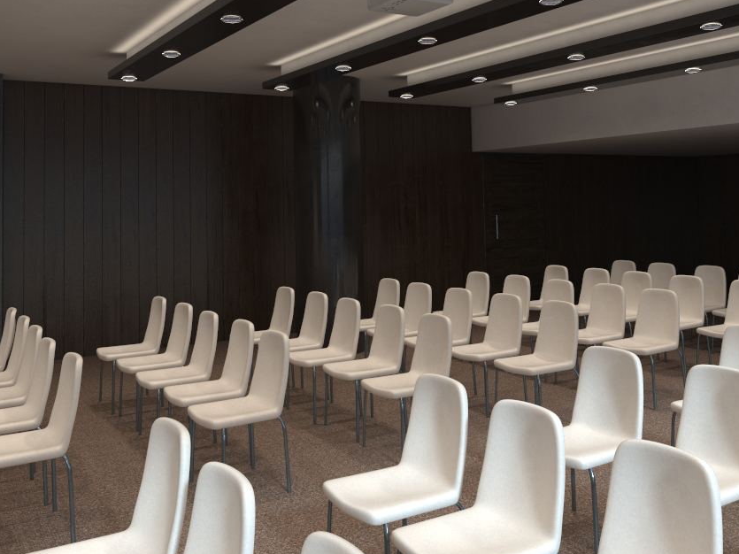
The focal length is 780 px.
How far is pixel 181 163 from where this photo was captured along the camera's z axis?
31.1ft

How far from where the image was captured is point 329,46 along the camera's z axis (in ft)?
22.8

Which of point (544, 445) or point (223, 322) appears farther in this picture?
point (223, 322)

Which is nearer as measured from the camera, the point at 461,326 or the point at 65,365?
the point at 65,365

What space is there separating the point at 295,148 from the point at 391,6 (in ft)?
15.0

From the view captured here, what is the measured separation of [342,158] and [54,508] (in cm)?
510

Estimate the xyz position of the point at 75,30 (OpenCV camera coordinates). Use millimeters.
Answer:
(-2410, -2004, 6088)

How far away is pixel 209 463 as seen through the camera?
2498 mm

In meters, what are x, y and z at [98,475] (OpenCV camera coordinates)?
(-1.72, 1.24, 5.11)

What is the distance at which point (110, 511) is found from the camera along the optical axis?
454 centimetres

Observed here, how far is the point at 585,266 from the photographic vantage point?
13313mm

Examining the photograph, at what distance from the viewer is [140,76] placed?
7.04 meters

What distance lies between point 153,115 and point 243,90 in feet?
3.82

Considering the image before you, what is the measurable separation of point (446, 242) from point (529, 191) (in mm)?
1908

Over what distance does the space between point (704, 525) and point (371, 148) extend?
8916 mm

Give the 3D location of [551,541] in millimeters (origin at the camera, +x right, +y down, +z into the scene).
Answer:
(639, 914, 2911)

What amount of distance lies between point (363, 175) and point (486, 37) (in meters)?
4.34

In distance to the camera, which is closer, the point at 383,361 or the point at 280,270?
the point at 383,361

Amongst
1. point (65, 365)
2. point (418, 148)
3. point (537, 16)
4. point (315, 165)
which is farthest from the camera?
point (418, 148)

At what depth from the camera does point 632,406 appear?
4076mm

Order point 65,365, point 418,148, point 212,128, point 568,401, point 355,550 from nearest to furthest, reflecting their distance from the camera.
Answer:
point 355,550 < point 65,365 < point 568,401 < point 212,128 < point 418,148

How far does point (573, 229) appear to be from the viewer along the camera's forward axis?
13.1 m

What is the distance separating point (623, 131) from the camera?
9.43 metres
